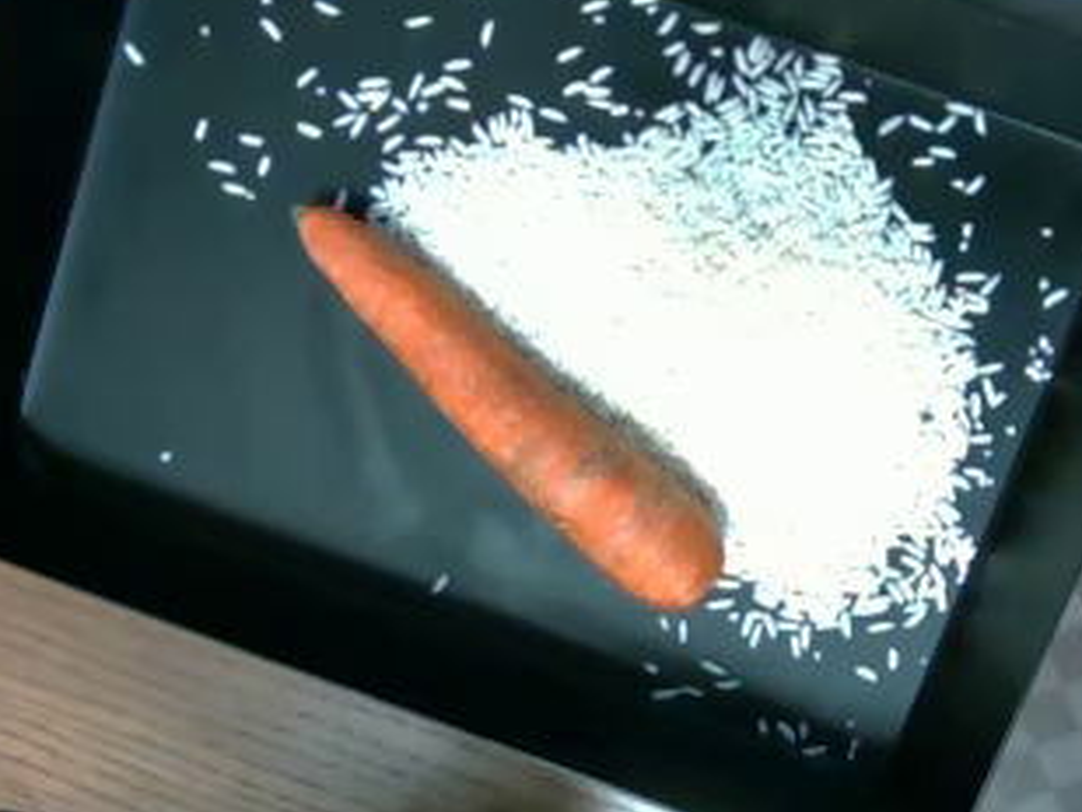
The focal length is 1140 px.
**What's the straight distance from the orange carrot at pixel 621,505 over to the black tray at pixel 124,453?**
about 13.7 cm

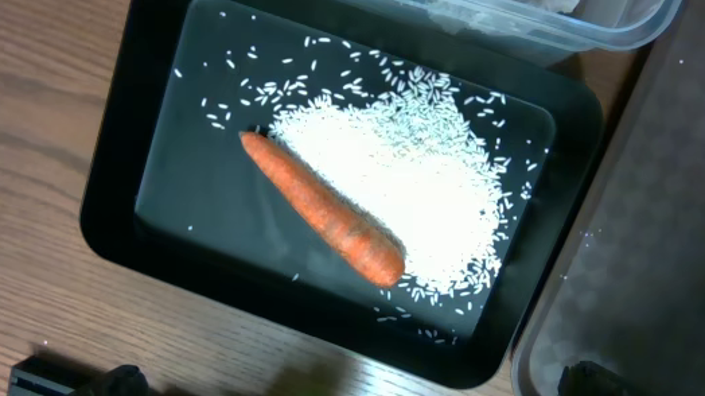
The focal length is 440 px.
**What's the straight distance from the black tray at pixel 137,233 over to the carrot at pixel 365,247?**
about 16.2 cm

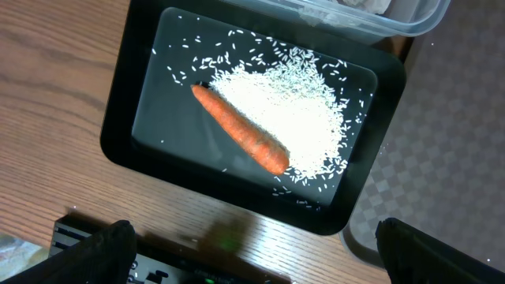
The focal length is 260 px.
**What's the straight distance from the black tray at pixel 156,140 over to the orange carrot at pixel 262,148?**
about 12.9 cm

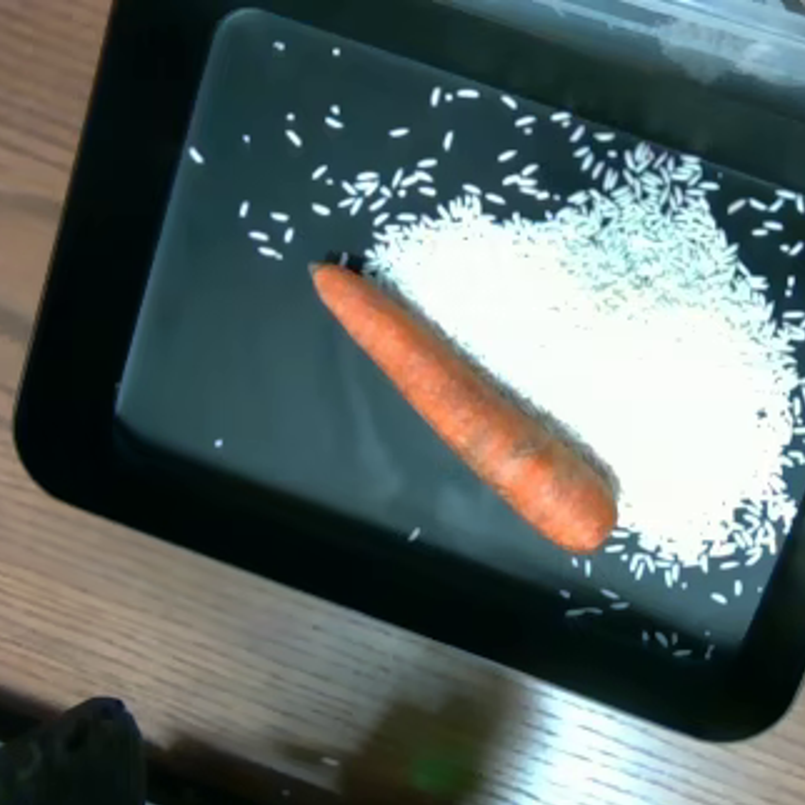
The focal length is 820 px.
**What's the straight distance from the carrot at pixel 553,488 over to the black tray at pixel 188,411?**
about 14.1 cm

